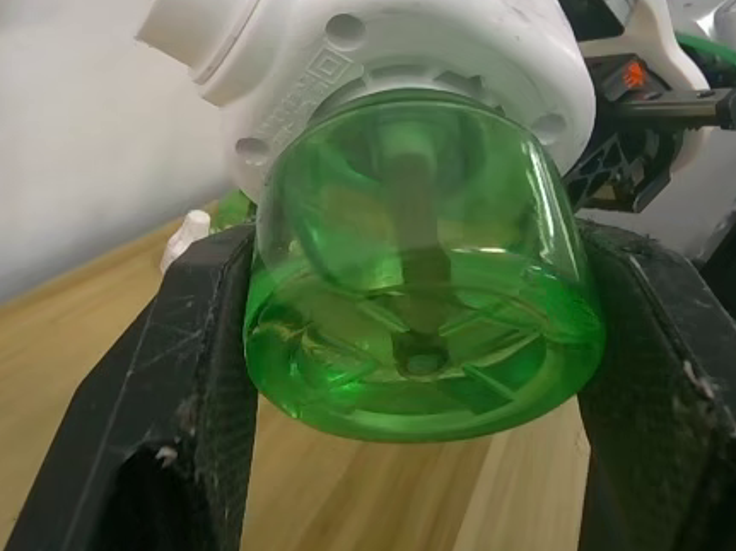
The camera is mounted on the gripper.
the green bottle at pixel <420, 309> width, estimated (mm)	38
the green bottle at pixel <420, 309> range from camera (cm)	7.5
